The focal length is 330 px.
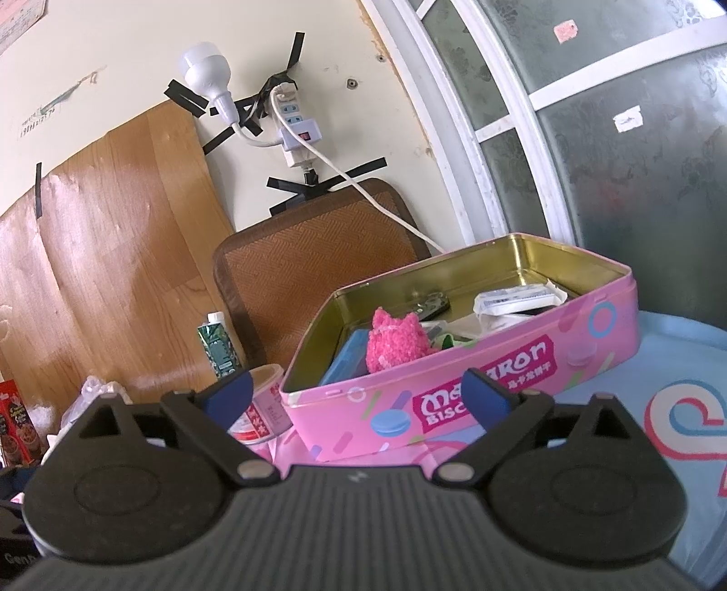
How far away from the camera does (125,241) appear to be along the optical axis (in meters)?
0.507

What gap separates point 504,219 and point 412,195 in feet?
0.586

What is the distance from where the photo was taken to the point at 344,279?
1.897 ft

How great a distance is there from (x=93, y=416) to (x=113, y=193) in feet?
1.983

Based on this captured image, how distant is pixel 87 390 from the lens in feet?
1.576

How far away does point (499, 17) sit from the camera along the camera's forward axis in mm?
298

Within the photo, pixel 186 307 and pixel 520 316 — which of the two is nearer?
pixel 520 316

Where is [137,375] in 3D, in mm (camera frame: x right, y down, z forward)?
(-425, 167, 550)

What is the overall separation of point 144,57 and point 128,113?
138 millimetres

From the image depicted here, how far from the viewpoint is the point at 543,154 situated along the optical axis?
0.351 m

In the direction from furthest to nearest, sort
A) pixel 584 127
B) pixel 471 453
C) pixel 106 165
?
pixel 106 165, pixel 584 127, pixel 471 453

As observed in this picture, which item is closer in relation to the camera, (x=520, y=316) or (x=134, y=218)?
(x=520, y=316)

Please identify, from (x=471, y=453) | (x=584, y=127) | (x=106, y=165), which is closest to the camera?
(x=471, y=453)

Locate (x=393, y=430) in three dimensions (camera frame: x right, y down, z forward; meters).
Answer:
(0.028, 0.101, 0.228)

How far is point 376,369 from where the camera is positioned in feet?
0.888

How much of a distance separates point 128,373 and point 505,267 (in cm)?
71.1

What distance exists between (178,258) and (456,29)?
622mm

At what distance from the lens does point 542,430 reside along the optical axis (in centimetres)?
7.3

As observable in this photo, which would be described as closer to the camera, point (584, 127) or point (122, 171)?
point (584, 127)

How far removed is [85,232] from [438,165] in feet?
2.298

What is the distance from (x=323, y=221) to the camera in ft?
1.843

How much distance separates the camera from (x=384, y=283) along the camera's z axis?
51.0 centimetres

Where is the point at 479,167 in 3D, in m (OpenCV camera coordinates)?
(0.230, -0.225, 0.564)
